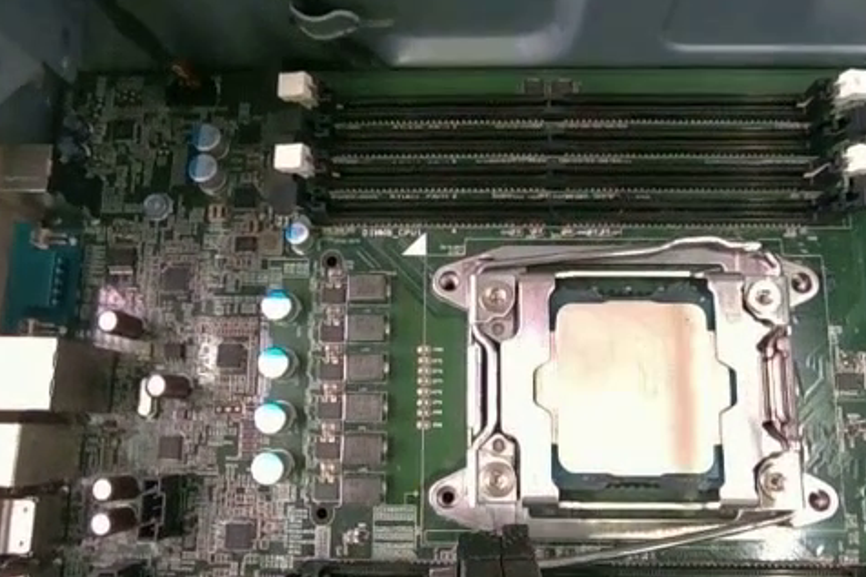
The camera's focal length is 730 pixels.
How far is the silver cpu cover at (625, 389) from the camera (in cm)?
18.5
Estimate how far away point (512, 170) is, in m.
0.196
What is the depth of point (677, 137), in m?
0.198
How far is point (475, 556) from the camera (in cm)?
14.5
